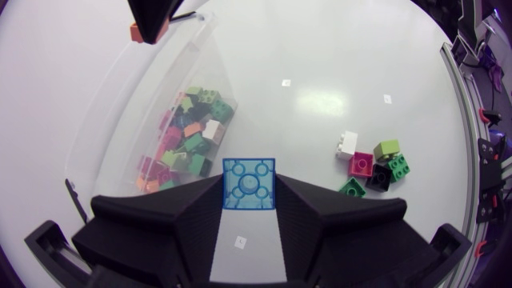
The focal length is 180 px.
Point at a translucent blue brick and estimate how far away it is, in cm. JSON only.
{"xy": [249, 183], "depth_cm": 10.8}
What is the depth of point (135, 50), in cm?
25.5
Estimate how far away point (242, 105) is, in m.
0.33
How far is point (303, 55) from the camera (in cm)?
34.2
